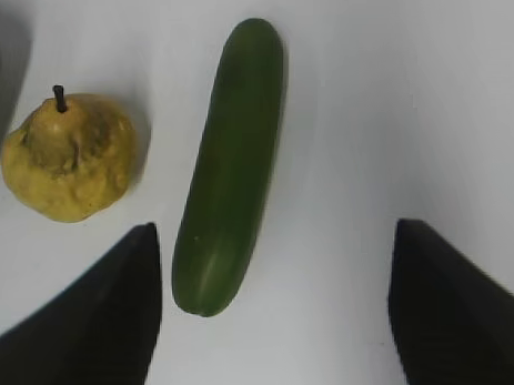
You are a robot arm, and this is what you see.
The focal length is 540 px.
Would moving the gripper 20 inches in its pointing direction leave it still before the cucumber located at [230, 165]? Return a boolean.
false
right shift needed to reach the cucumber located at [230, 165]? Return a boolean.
false
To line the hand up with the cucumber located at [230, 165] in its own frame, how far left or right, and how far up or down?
0.8 inches left and 2.4 inches down
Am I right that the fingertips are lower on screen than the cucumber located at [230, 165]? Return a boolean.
true
